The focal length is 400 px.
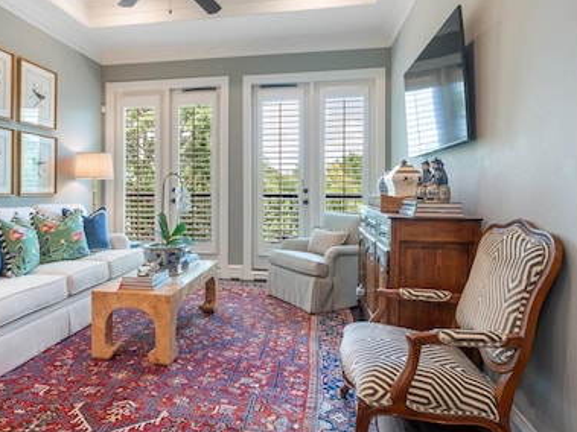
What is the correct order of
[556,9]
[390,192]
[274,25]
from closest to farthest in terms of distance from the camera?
[556,9] < [390,192] < [274,25]

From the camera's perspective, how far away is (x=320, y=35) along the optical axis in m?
4.83

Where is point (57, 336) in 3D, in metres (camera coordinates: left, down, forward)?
(1.74, 0.90, 2.84)

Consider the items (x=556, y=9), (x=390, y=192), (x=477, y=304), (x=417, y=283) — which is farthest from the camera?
(x=390, y=192)

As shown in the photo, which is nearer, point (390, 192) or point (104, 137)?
point (390, 192)

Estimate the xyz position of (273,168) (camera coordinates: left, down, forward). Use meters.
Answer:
(0.23, -0.63, 5.11)

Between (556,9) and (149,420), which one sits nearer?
(556,9)

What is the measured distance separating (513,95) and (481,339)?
1165 millimetres

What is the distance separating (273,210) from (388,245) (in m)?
2.91

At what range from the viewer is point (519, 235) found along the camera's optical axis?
184cm

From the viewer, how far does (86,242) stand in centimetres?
369

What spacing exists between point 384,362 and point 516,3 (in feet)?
5.70

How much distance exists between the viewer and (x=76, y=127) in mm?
4611

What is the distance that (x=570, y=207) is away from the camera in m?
1.62

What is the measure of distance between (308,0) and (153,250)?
9.86 feet

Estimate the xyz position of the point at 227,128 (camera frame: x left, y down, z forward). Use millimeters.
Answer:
(812, -1140, 5021)

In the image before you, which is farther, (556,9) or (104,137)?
(104,137)

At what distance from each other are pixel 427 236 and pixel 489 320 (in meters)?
0.60

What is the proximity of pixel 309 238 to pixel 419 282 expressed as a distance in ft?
8.26

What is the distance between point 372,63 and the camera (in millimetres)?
4905

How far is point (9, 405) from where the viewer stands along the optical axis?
2.03m

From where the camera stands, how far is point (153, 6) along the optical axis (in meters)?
4.13

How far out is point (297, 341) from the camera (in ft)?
10.5
